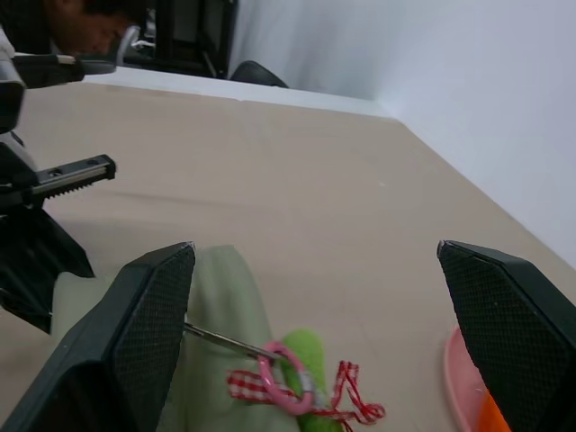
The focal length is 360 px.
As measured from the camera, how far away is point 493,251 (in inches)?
3.32

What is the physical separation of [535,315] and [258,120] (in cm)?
58.7

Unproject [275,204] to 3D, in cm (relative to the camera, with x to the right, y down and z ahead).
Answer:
(-1.0, -1.5, 42.8)

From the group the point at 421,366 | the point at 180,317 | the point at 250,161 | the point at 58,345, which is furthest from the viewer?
the point at 250,161

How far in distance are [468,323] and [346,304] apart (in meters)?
0.253

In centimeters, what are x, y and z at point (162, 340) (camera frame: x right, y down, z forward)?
(-2.6, 2.7, 7.6)

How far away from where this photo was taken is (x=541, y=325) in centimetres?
6.3

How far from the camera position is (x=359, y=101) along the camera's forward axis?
850mm

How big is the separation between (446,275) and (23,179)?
19.2 centimetres

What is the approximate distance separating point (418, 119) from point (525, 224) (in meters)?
0.312

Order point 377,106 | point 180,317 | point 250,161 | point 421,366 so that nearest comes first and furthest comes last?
point 180,317 → point 421,366 → point 250,161 → point 377,106

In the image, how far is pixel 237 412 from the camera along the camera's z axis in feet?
0.550

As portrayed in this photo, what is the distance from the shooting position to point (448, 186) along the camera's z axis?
1.956 ft

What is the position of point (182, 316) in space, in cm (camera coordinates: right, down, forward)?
(-2.7, 2.6, 9.2)

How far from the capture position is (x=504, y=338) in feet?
0.241

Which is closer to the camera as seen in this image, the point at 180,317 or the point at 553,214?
the point at 180,317

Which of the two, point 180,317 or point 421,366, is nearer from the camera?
point 180,317

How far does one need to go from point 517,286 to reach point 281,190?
1.285ft

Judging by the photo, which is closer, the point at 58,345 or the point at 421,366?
the point at 58,345

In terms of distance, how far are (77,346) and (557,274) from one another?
1.876ft

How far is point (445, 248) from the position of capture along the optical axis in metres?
0.099

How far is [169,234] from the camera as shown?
0.335 metres

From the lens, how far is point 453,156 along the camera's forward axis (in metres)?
0.686
